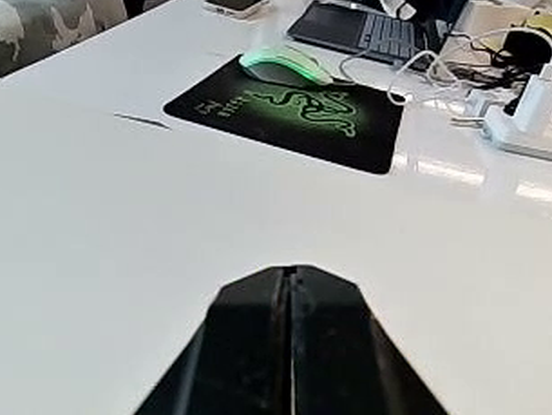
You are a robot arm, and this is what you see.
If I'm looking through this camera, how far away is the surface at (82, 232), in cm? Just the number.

36.4

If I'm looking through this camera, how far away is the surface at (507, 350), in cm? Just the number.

33.7

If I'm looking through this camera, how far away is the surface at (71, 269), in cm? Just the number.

33.1

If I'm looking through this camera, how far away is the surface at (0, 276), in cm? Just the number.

31.5

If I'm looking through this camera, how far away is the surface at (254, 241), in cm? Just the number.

39.4

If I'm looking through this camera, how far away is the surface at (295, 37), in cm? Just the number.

92.7

